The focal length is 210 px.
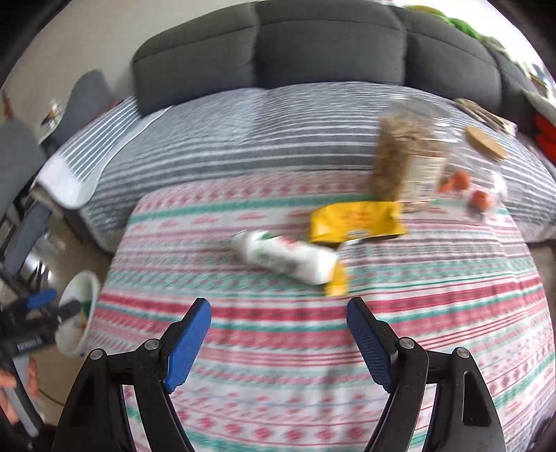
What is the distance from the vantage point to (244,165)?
0.35 metres

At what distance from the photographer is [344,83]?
542 millimetres

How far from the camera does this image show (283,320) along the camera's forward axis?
20.7cm

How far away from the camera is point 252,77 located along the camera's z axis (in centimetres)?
60.8

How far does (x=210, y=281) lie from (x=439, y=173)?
320mm

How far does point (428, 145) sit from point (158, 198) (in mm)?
429

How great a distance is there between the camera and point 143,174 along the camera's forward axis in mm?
378

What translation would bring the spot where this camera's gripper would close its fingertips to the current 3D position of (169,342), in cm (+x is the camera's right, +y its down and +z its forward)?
(-4.5, 0.3, -5.8)

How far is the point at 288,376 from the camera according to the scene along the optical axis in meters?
0.17

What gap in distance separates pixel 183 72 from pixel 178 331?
2.954 feet

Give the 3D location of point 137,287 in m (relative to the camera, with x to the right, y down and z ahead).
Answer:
(-0.200, 0.061, 0.251)

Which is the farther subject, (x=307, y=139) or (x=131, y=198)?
(x=131, y=198)

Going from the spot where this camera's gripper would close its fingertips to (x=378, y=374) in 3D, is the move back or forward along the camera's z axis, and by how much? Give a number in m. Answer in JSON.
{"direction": "back", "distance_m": 0.062}

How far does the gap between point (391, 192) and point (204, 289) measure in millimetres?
266

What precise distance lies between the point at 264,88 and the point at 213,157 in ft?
1.64

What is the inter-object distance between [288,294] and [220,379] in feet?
0.38

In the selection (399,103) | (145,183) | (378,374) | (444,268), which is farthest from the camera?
(145,183)

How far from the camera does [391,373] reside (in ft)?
0.19

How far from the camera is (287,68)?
56.1cm

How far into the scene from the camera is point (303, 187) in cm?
31.1

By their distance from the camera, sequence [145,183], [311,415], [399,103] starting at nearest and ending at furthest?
1. [311,415]
2. [399,103]
3. [145,183]

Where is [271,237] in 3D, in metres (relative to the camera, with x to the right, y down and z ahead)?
(-0.008, -0.007, 0.227)

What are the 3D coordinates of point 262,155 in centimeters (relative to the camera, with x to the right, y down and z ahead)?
(-2.8, -15.2, 34.4)

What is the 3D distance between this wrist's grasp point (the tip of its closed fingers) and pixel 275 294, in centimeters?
9.8

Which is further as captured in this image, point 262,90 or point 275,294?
point 262,90

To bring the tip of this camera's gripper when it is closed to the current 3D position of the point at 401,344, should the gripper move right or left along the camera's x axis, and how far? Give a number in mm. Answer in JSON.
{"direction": "right", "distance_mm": 47}
